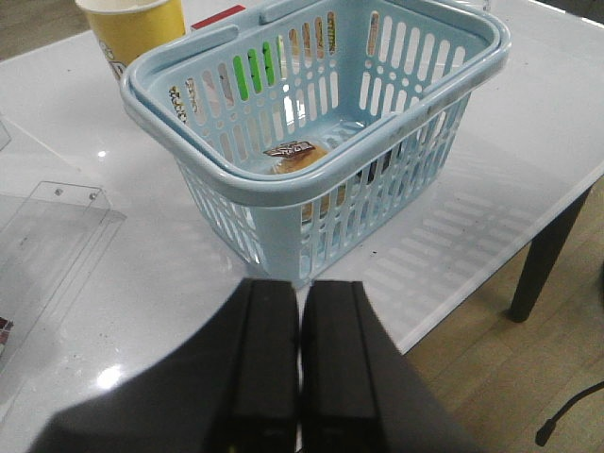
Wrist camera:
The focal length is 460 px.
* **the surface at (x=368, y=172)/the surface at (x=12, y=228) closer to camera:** the surface at (x=368, y=172)
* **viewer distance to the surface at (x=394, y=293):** 0.46m
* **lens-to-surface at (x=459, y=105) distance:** 0.44m
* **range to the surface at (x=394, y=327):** 0.43m
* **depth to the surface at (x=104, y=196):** 0.56m
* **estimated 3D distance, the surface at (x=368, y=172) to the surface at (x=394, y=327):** 0.15m
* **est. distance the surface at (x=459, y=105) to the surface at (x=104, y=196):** 0.41m
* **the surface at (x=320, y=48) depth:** 0.54m
